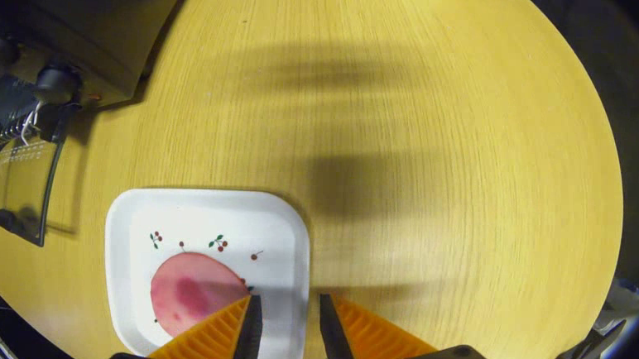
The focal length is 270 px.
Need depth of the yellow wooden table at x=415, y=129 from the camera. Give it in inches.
It's roughly 6.4 in from the lens.
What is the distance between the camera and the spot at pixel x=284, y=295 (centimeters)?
Roughly 16.0 cm from the viewpoint.
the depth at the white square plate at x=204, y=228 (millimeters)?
The white square plate at x=204, y=228 sits about 170 mm away.
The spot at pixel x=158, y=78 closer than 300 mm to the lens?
Yes
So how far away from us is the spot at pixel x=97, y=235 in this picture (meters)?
I'd estimate 0.182 m.
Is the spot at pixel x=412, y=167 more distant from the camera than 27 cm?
No
